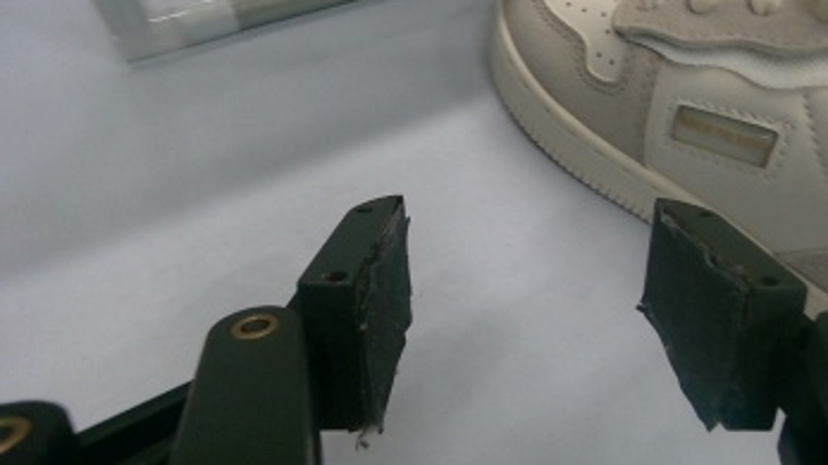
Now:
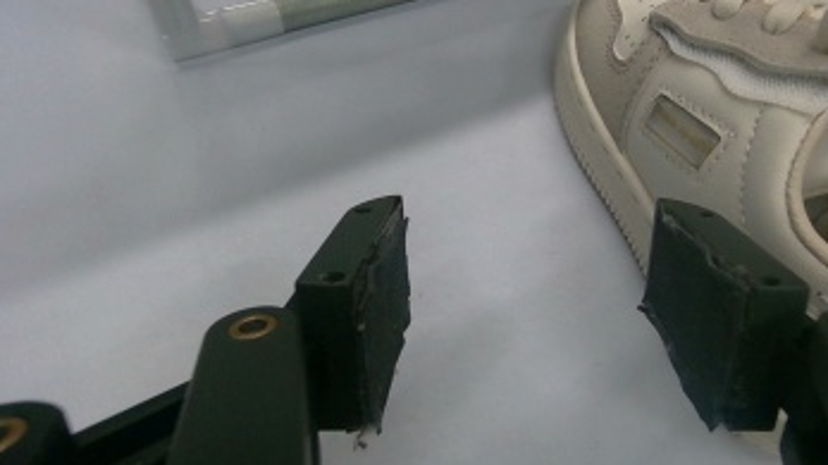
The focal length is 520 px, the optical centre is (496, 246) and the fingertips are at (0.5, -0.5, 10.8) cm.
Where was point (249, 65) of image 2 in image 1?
[203, 64]
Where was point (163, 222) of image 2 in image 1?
[119, 222]
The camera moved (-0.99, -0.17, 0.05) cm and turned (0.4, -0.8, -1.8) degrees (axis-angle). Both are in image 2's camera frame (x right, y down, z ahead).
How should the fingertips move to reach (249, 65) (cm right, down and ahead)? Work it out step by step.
Same point in image 1: (203, 64)
Lens distortion: small
Corrected for the turn = (203, 64) rotated by (-0.4, 0.8, 1.8) degrees = (219, 61)
Disparity in x = 219 − 249 = -30 px
Pixels from centre = 219 − 496 = -277 px
Depth = (focal length × move right − pixels from centre × move ahead) / disparity = (520 × (-0.99) − (-277) × 0.05) / (-30) = (-514.8 − (-13.85)) / (-30) = -500.95 / (-30) = 16.7 cm
Right of the camera = (x − centre x) × depth / focal length = (249 − 496) × 16.7 / 520 = -7.9 cm
Down from the camera = (y − centre y) × depth / focal length = (65 − 246) × 16.7 / 520 = -5.8 cm
From the fingertips = (right, down, depth) − fingertips = (-7.9, -5.8, 16.7) − (0.5, -0.5, 10.8) = (-8.4, -5.3, 5.9) cm
Would closing now pinch that exact spot? no
